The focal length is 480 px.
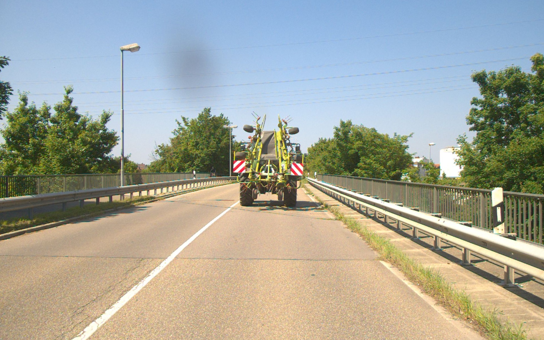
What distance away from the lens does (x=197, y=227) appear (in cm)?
1247

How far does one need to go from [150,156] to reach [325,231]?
60.7 metres

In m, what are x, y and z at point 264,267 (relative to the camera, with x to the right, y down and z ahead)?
(-0.12, 1.47, 7.58)

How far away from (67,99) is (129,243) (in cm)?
2728

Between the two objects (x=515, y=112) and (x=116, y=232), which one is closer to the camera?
(x=116, y=232)

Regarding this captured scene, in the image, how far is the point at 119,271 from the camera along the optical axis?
731cm

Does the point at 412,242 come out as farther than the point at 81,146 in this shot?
No

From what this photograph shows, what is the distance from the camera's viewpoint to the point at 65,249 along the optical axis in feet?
29.9

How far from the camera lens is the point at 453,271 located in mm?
6894

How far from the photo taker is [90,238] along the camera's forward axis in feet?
34.4

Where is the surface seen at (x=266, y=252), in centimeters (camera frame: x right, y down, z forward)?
(-11, 144, 884)

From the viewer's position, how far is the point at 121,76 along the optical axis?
67.4 ft

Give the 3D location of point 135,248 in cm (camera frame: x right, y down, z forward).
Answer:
(-260, 143, 919)

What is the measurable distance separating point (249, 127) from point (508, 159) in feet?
62.6

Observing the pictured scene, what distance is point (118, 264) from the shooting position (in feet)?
25.5

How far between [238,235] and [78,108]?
2761cm

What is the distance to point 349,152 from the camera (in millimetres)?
43104

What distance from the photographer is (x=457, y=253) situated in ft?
26.5

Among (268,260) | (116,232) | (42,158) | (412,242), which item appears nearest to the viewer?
(268,260)

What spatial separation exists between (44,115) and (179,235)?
84.9 feet

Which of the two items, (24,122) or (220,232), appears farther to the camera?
(24,122)

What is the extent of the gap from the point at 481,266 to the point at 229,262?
395 centimetres

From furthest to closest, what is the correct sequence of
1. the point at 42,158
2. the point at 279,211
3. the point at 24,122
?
the point at 24,122 → the point at 42,158 → the point at 279,211
